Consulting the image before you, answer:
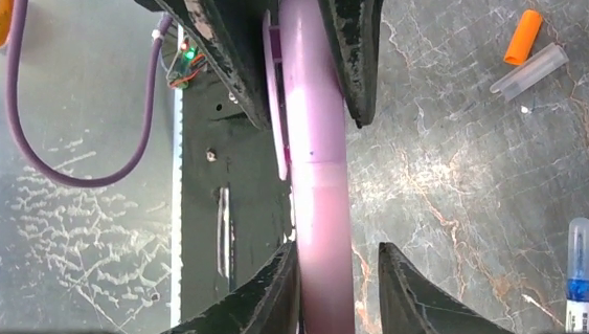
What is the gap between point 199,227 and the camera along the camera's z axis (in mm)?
385

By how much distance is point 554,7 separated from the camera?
26.2 centimetres

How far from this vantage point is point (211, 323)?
8.2 centimetres

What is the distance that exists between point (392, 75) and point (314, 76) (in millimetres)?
223

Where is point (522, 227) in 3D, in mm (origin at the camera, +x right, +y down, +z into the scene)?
(132, 35, 246)

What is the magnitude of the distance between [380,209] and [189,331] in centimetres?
23.4

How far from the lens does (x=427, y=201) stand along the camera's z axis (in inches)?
11.10

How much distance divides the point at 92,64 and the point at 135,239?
213 millimetres

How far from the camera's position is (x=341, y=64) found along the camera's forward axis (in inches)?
3.97

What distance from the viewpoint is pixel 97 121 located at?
0.50 meters

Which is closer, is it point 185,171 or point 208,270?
point 208,270

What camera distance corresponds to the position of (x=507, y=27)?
0.28 metres

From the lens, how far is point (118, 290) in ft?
1.40

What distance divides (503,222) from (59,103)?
0.50 metres

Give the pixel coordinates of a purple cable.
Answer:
(10, 64)

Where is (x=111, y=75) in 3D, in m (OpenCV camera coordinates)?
(-0.187, -0.093, 0.499)

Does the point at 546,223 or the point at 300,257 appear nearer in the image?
the point at 300,257

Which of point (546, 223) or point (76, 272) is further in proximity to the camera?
point (76, 272)
